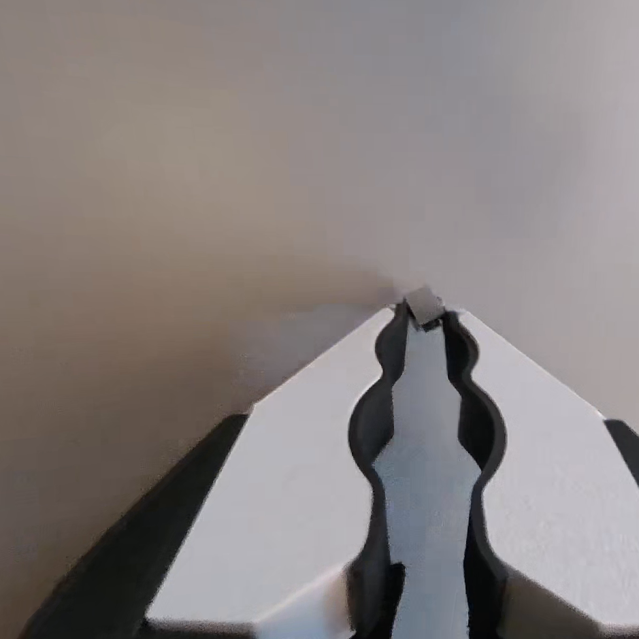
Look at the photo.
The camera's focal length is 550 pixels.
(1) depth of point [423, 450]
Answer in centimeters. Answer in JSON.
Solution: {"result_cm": 15.3}
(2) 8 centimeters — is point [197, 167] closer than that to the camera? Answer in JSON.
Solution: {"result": false}
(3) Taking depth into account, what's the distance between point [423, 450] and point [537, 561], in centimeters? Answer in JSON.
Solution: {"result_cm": 8.9}
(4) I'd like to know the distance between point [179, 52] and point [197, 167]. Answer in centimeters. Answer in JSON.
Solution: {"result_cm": 3.6}
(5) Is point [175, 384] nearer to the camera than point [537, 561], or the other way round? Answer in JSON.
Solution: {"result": "point [537, 561]"}
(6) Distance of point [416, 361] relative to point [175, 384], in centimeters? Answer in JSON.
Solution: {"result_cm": 6.7}
